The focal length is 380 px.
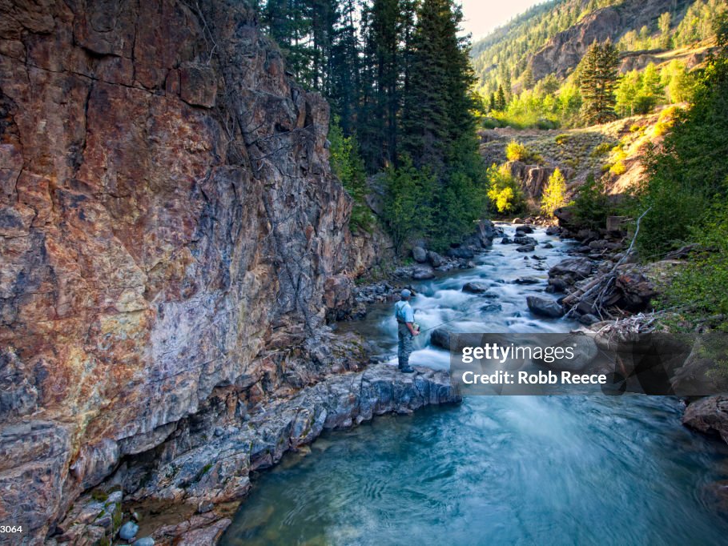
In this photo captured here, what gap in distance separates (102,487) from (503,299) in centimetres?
1601

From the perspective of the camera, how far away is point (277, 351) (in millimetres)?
9248

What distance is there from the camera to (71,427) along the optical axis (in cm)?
523

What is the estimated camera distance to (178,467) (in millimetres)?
6500

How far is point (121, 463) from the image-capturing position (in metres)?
6.12

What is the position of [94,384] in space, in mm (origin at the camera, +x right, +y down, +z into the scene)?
(-3917, 1630, 5552)

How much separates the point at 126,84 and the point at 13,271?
10.3ft

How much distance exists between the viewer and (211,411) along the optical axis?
24.5 feet

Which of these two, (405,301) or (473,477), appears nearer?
(473,477)

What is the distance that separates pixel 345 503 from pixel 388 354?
5593 millimetres

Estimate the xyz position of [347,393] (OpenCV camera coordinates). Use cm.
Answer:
(-39, 289, 901)

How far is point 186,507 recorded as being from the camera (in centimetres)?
610

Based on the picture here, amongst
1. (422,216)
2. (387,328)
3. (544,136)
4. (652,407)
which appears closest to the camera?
(652,407)

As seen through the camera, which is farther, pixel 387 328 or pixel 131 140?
pixel 387 328

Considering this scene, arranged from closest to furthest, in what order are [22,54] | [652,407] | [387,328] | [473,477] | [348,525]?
[22,54]
[348,525]
[473,477]
[652,407]
[387,328]

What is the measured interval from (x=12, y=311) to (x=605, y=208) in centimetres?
3386

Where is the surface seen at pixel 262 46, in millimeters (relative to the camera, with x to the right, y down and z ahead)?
(-2654, -5949, 9908)

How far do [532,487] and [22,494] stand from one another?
26.3 ft

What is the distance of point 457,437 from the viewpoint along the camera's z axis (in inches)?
338

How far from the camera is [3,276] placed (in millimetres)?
4841

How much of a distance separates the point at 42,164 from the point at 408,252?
2201 cm

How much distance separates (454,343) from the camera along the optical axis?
41.2ft
